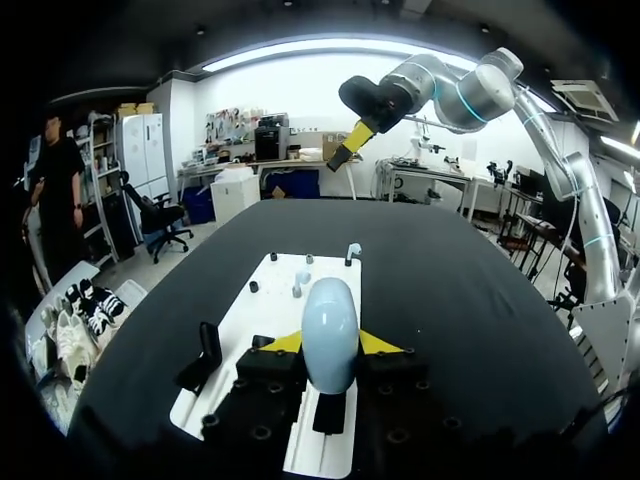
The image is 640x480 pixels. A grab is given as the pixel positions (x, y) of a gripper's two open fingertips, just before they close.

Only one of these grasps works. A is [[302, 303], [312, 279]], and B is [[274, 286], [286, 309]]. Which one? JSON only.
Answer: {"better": "A", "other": "misses"}

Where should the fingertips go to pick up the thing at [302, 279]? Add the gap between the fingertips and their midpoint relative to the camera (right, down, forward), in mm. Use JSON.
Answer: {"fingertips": [[283, 292], [319, 287]], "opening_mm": 45, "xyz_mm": [-41, 48, 258]}

